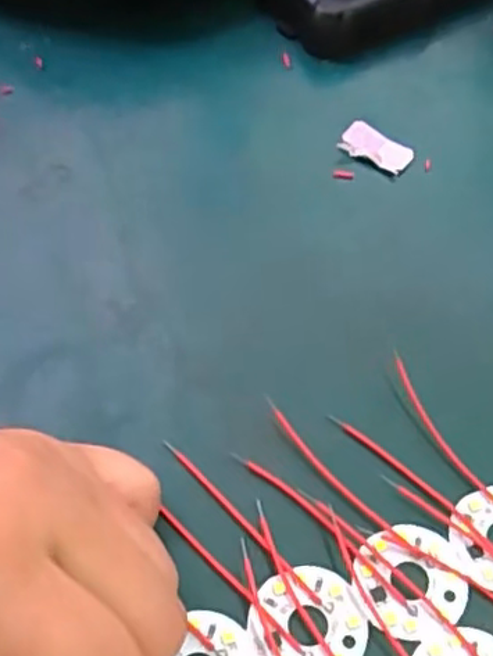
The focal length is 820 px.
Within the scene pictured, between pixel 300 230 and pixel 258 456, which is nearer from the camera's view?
pixel 258 456

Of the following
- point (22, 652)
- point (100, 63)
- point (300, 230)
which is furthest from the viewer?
point (100, 63)

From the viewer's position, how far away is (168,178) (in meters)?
0.30

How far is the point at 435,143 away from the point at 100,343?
0.15m

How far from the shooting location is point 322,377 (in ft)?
0.83

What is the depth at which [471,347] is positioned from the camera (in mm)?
266

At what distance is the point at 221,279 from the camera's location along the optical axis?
0.27 m

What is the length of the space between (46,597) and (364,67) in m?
0.26

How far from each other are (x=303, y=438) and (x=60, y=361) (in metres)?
0.08

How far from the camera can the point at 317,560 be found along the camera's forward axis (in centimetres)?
22.3

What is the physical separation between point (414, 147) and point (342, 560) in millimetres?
164

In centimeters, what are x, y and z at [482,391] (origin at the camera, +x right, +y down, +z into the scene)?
(7.5, 2.0, 25.6)

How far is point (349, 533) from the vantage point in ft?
0.74

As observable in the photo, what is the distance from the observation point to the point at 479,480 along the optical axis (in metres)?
0.24

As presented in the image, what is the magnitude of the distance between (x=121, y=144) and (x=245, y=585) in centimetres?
17.0

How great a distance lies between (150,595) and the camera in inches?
7.11

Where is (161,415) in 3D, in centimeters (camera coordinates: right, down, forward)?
(-2.5, 2.7, 24.8)

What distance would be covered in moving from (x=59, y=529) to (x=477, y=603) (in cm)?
11.7

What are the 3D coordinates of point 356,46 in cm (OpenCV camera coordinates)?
(4.5, -11.5, 33.9)

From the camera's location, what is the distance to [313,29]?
0.34 m

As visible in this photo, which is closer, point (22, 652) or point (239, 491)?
point (22, 652)

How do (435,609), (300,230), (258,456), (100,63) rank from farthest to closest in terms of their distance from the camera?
1. (100,63)
2. (300,230)
3. (258,456)
4. (435,609)
